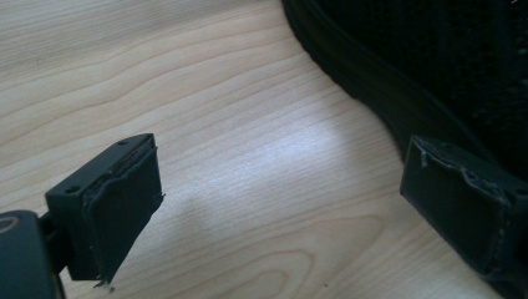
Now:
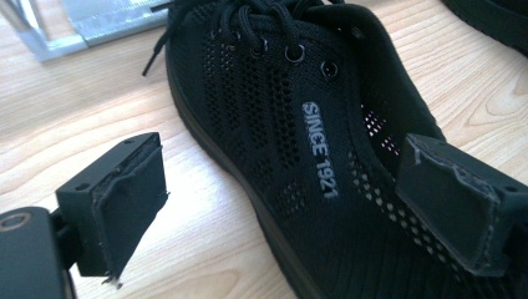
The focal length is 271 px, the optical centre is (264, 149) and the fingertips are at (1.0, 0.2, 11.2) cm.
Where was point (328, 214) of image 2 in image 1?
out of view
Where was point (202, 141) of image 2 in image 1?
[331, 59]
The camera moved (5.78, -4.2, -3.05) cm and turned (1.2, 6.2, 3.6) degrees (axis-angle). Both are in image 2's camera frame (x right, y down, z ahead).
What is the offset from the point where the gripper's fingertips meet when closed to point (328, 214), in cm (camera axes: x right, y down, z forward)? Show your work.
Same point in image 1: out of view, so can't triangulate
Estimated depth ≈ 13.3 cm
Right of the camera = (x - centre x) × depth / focal length = (328 - 264) × 13.3 / 271 = 3.1 cm
Down from the camera = (y - centre y) × depth / focal length = (214 - 149) × 13.3 / 271 = 3.2 cm
Offset = (right, down, depth) - fingertips = (3.1, 3.2, 13.3) - (1.0, 0.2, 11.2) = (2.1, 3.0, 2.1) cm
Is that point where the fingertips would close? no
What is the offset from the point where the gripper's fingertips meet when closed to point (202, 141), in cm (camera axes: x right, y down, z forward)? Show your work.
Same point in image 1: (331, 59)
Lens distortion: small
With the camera's turn undone = (331, 59) rotated by (-1.2, -6.2, -3.6) degrees = (295, 64)
Shift in x = 295 - 202 = 93 px
Pixels from centre = 295 - 264 = 31 px
Depth = (focal length × move right - pixels from centre × move ahead) / shift = (271 × 5.78 - 31 × (-3.05)) / 93 = (1566.38 - (-94.55)) / 93 = 1660.93 / 93 = 17.9 cm
Right of the camera = (x - centre x) × depth / focal length = (202 - 264) × 17.9 / 271 = -4.1 cm
Down from the camera = (y - centre y) × depth / focal length = (141 - 149) × 17.9 / 271 = -0.5 cm
Offset = (right, down, depth) - fingertips = (-4.1, -0.5, 17.9) - (1.0, 0.2, 11.2) = (-5.1, -0.7, 6.7) cm
Is that point where the fingertips would close? no
